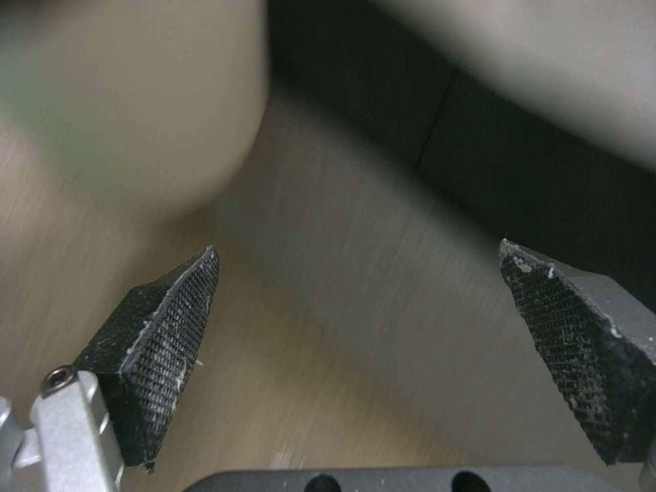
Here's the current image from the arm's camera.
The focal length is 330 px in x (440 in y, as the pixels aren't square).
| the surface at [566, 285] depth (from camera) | 0.09 m |
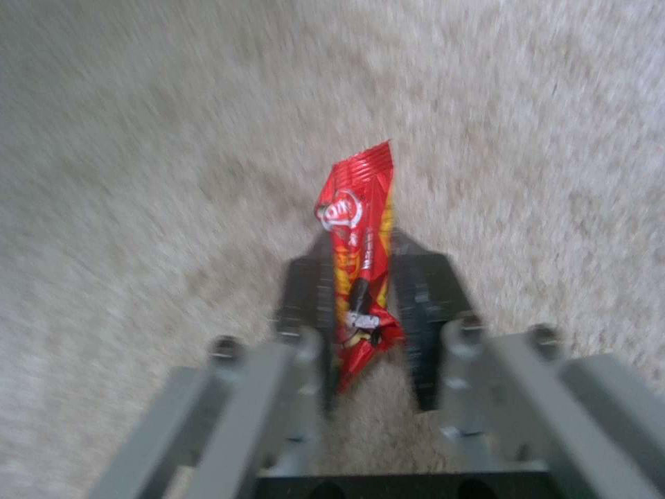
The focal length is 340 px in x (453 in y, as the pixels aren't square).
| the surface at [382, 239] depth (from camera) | 0.12 m |
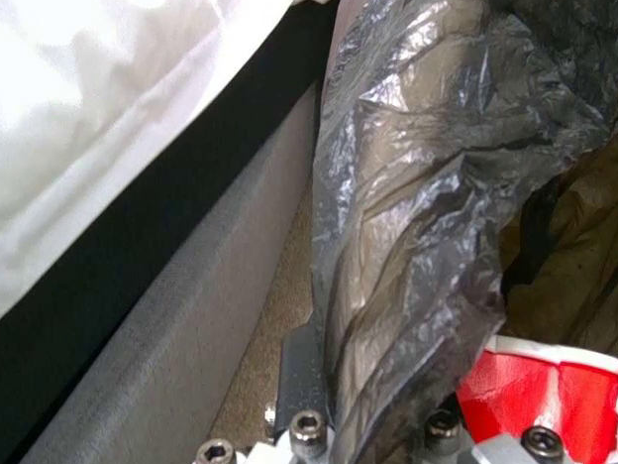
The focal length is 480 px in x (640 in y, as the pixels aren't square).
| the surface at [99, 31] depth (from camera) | 0.30 m |
